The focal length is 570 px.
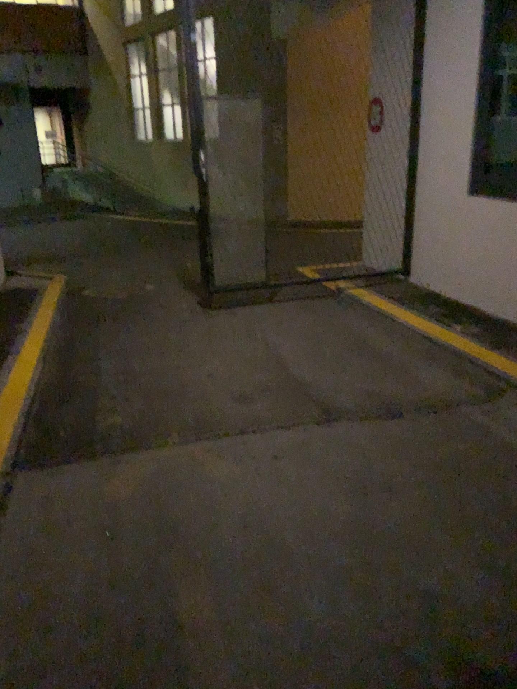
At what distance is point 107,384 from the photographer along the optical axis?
395 centimetres

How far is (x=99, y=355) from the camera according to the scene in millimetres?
4477

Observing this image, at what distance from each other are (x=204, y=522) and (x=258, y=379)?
64.2 inches

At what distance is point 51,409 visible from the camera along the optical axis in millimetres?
3592

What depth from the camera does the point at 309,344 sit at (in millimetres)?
4562

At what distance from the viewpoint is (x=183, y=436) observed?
3.23 meters

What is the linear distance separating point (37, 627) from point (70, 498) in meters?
0.80

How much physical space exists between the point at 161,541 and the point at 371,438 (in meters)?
1.30

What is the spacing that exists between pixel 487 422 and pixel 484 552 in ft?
4.04

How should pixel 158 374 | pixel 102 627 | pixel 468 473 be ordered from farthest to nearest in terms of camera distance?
pixel 158 374, pixel 468 473, pixel 102 627

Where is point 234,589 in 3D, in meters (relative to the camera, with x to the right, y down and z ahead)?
(-0.08, 0.90, 2.02)

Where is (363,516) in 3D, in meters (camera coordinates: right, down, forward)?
(0.45, 0.76, 2.40)

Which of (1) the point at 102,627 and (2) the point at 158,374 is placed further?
(2) the point at 158,374

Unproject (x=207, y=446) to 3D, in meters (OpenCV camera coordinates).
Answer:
(-0.27, 0.60, 3.10)

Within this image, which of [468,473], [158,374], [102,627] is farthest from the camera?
[158,374]

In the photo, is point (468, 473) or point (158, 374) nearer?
point (468, 473)

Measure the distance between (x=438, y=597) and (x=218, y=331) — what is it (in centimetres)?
329

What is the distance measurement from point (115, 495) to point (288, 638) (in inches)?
45.9

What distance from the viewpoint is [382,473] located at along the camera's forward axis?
2732 millimetres

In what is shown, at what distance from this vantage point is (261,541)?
2.28m

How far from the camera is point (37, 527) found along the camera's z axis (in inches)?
96.6

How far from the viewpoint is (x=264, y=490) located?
2.65m
